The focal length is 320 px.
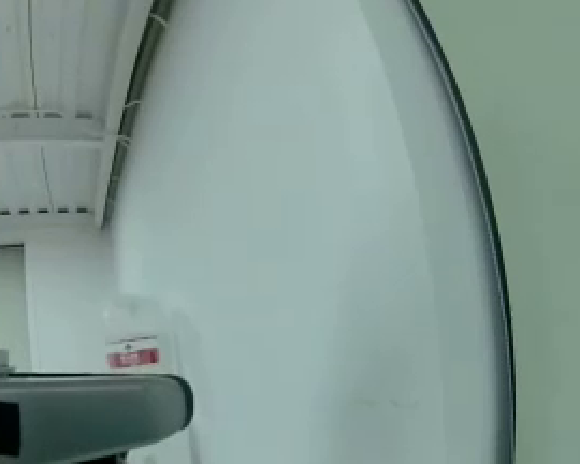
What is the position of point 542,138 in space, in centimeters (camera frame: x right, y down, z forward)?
(34.1, -14.5, 39.7)

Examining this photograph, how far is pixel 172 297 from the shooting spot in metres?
1.242

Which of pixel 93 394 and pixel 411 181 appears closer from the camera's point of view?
pixel 93 394

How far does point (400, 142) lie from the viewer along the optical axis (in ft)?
1.357

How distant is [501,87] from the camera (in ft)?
1.474

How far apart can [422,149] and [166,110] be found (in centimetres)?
133.3

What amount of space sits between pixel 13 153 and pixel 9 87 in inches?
33.84

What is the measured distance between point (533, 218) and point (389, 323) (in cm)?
24.9

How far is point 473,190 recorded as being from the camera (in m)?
0.482

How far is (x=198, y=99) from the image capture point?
1089 mm

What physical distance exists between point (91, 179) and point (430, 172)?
3.455 meters

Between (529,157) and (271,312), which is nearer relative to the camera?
(529,157)

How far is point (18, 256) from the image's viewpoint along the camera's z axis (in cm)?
312.9

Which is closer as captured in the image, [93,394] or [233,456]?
[93,394]

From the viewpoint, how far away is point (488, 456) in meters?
0.346

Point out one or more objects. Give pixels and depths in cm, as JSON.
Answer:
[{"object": "red-white sign", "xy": [132, 355], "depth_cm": 98.6}]

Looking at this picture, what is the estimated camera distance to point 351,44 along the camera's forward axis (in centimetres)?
50.2

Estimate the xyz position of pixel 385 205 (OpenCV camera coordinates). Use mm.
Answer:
(124, -37, 425)
